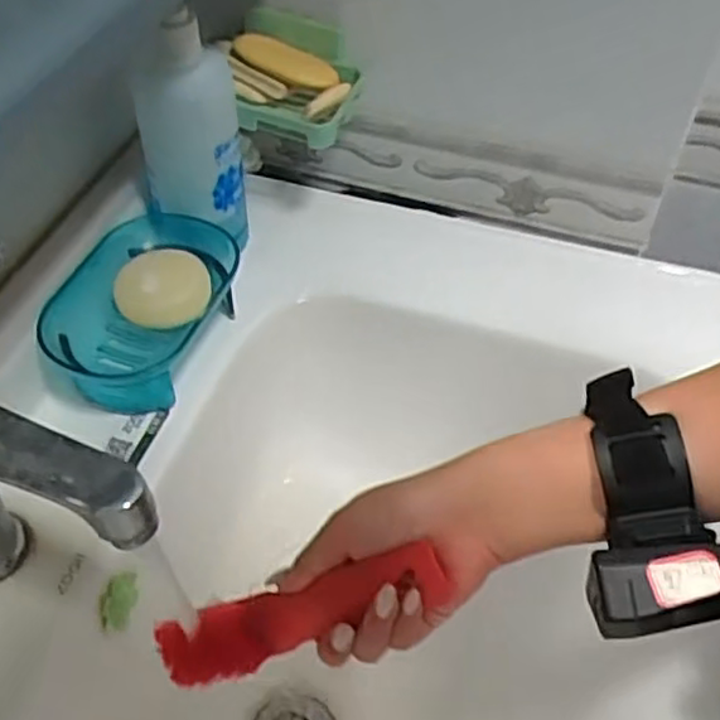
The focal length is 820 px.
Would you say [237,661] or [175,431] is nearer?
[237,661]

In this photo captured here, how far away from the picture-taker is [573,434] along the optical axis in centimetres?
36.7

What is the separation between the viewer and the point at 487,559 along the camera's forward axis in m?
0.378

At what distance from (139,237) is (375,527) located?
334mm

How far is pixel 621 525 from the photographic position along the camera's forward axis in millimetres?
359

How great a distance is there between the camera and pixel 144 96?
1.778 feet

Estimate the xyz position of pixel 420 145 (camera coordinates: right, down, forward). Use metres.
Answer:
(0.050, -0.176, 0.679)

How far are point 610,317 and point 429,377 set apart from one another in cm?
15.5

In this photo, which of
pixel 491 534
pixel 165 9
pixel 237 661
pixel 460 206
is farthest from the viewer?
pixel 460 206

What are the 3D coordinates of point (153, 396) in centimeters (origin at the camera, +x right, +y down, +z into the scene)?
(-13.8, 2.4, 54.4)

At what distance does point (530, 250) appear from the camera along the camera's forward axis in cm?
67.3

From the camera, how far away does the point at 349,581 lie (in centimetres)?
39.2

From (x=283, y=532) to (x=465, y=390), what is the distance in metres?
0.185

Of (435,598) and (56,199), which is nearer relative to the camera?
(435,598)

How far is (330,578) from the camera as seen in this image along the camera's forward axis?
15.66 inches

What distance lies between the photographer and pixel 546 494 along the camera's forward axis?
0.364 m

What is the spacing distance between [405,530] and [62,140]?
32.1 cm

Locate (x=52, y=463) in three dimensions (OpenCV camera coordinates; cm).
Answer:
(-13.6, 4.6, 35.9)

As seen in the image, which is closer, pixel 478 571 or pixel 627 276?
pixel 478 571

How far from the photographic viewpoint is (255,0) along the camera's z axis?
621 millimetres

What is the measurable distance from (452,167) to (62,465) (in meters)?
0.435

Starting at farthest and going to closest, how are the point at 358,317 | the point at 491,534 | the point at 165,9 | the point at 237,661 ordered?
the point at 358,317
the point at 165,9
the point at 237,661
the point at 491,534

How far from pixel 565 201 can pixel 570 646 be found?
344 mm
